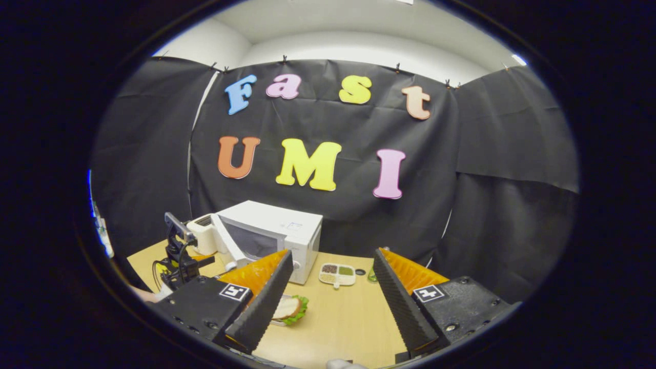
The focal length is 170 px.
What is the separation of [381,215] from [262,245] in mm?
670

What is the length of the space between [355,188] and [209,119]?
1219mm

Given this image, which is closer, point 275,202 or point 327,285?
point 327,285

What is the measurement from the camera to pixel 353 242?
3.128 feet

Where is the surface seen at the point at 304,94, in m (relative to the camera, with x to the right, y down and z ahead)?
(-0.169, -0.675, 0.875)

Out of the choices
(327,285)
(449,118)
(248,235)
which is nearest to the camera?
(327,285)

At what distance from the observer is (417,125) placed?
828 millimetres

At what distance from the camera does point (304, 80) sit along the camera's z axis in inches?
33.88

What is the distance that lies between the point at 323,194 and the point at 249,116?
75.7 centimetres

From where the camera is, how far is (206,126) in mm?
887

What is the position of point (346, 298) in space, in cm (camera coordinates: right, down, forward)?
(5.8, 47.3, 49.0)

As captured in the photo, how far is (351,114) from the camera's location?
86.8 centimetres

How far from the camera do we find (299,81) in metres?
0.847

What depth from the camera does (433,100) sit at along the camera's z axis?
78.6 centimetres

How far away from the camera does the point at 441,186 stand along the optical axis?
0.858 metres

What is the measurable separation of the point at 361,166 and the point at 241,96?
987mm

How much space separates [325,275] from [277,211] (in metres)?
0.398

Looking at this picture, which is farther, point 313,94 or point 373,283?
point 313,94

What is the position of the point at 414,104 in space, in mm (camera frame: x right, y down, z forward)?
(531, -602, 815)

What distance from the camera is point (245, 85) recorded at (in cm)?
82.2

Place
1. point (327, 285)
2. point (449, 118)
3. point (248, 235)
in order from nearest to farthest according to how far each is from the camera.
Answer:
1. point (327, 285)
2. point (248, 235)
3. point (449, 118)

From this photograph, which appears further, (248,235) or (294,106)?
(294,106)

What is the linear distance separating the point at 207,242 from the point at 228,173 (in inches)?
23.41
